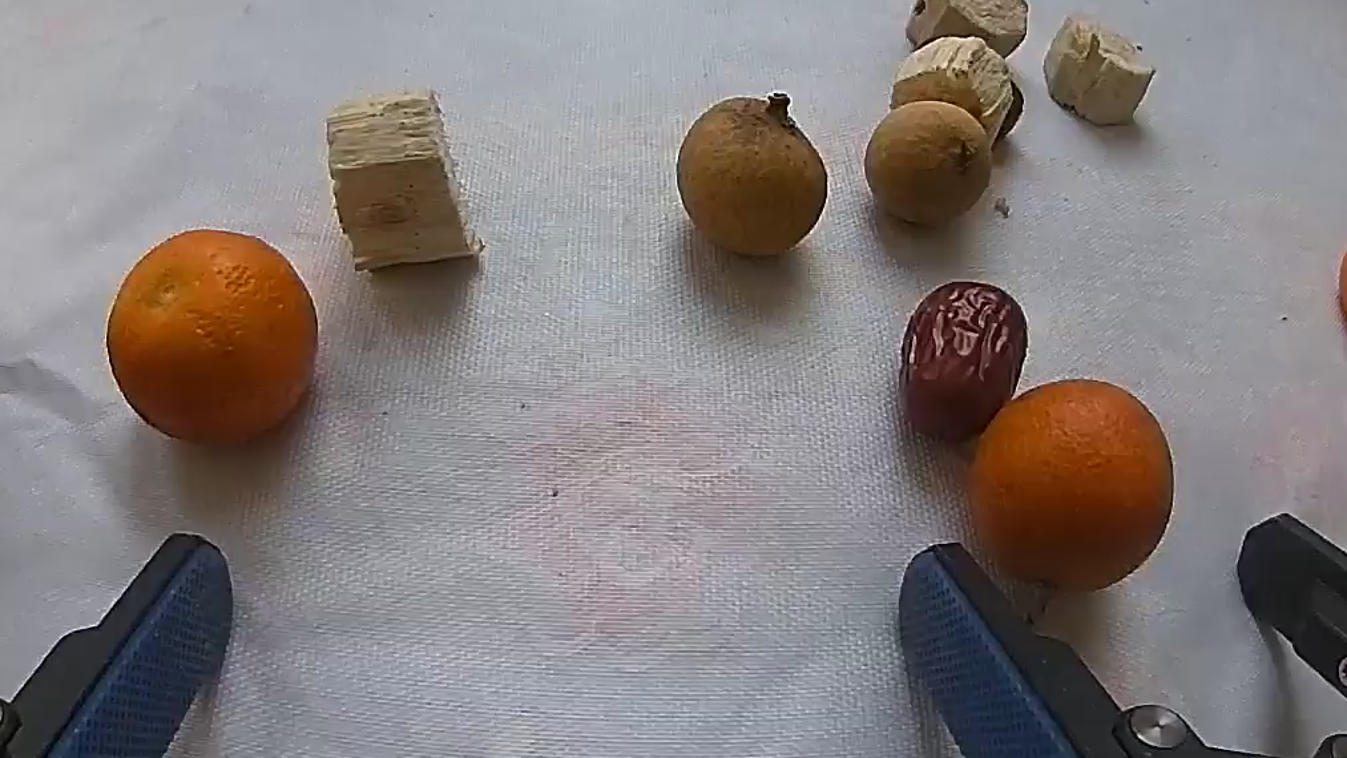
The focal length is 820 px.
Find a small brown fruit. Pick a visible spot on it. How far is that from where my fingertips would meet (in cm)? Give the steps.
Where the fingertips would meet: at (563, 548), depth ≈ 13.1 cm
Small brown fruit: at (747, 169), depth ≈ 13.2 cm
Ahead = object depth - fingertip depth = 13.2 - 13.1 = 0.1 cm
Right of the fingertips ≈ 3.0 cm
Down from the fingertips ≈ -6.2 cm
Distance = √(ahead² + right² + down²) = √(0.1² + 3.0² + (-6.2)²) = 6.9 cm
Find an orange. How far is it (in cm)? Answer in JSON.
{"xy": [209, 319], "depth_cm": 10.9}
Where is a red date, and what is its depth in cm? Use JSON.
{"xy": [962, 355], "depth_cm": 11.7}
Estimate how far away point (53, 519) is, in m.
0.12
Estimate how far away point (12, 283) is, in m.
0.14
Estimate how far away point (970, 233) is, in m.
0.15
